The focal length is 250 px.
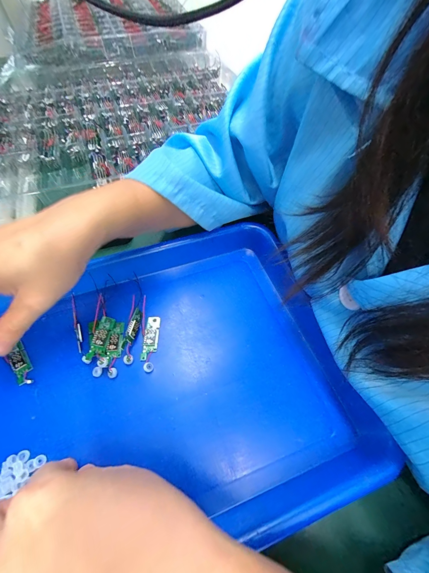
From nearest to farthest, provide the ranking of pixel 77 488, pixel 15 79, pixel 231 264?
pixel 77 488 → pixel 231 264 → pixel 15 79

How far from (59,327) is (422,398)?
27.0 cm

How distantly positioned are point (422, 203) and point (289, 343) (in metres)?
0.14

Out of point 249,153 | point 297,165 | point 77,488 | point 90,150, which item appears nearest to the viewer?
point 77,488

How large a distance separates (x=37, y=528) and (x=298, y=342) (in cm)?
20.3

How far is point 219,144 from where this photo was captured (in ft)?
0.82

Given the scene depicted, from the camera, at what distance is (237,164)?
24.7 cm

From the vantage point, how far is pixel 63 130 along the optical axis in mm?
407

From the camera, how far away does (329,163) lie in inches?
6.87

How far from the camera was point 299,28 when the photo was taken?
0.18 m

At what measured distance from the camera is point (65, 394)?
20.9 centimetres

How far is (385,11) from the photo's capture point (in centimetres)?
13.0

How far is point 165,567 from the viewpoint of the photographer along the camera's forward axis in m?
0.10

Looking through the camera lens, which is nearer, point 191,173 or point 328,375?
point 328,375

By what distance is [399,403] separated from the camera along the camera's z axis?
14.0 cm

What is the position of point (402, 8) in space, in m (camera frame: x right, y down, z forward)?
(0.092, -0.136, 0.124)

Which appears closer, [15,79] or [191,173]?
[191,173]

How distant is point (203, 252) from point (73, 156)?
10.41 inches

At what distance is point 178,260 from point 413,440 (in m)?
0.23

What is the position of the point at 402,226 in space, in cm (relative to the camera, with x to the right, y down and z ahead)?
(11.6, -3.7, 15.5)

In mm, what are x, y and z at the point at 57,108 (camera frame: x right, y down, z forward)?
(-285, -322, 456)

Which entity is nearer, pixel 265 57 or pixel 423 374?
pixel 423 374
